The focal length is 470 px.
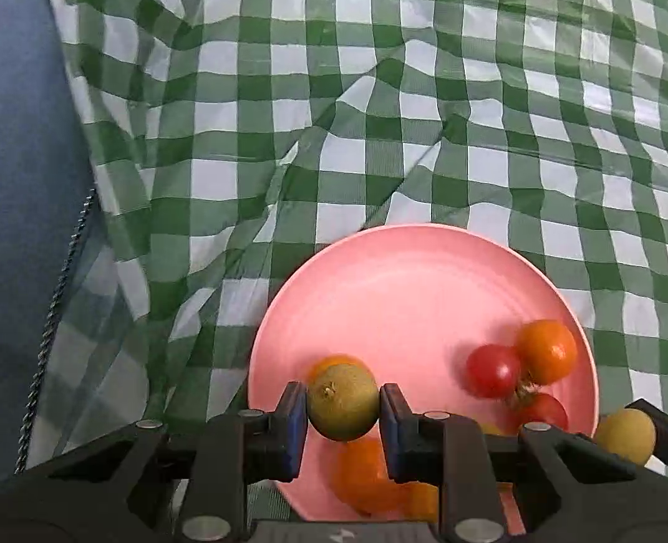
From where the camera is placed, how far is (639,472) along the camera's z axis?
6.7 cm

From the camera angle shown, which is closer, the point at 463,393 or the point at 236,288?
the point at 463,393

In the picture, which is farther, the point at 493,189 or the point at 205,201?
the point at 493,189

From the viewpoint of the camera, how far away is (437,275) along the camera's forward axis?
0.926ft

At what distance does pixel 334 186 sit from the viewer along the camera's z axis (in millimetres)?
323

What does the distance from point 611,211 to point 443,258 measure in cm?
16.9

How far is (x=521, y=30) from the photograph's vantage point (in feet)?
1.250

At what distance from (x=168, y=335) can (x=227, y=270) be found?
5.9 centimetres

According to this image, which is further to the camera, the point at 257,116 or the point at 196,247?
the point at 257,116

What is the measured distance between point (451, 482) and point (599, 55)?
46.6 centimetres

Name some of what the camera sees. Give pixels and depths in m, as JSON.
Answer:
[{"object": "pink plate", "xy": [395, 295], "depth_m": 0.277}, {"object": "small round greenish-yellow fruit", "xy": [342, 409], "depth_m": 0.125}]

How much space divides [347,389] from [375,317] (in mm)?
145

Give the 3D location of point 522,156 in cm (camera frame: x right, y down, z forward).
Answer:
(15.3, -9.4, 34.6)

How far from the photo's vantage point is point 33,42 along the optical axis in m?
0.205

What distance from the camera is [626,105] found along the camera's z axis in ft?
1.239

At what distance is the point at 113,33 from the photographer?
0.857 ft

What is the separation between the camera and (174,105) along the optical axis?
0.332 m

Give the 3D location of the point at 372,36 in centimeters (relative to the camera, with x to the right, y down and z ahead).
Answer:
(3.3, -21.3, 38.0)
